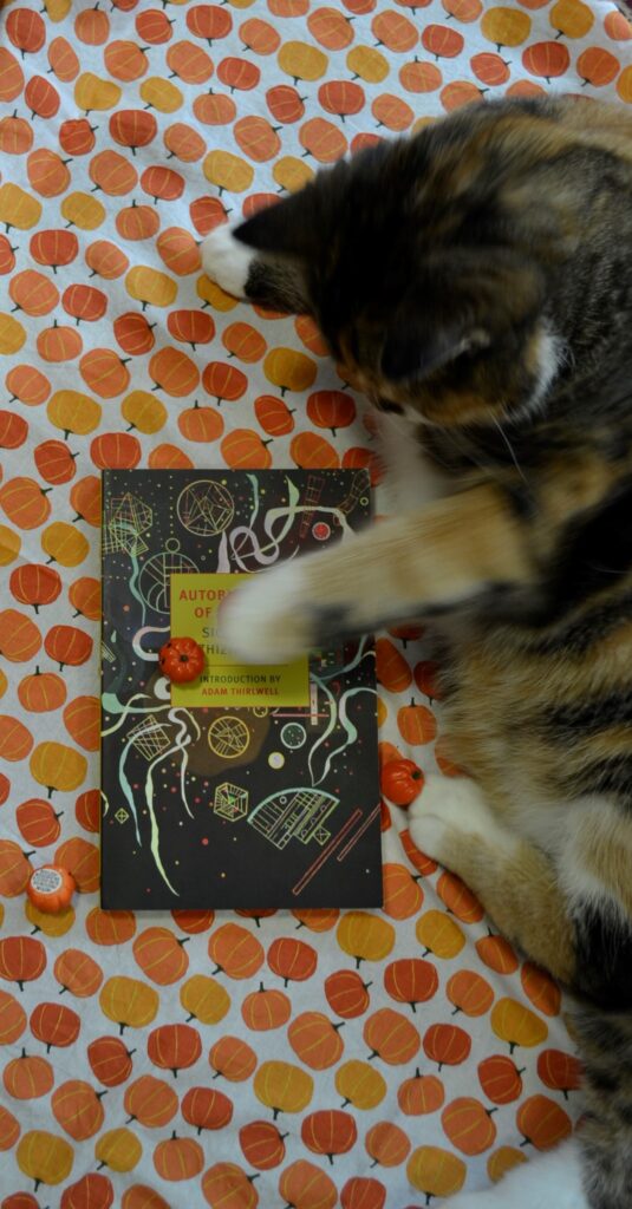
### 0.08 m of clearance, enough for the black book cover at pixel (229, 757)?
nope

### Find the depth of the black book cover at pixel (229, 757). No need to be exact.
0.64 m

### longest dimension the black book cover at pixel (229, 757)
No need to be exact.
0.20 m

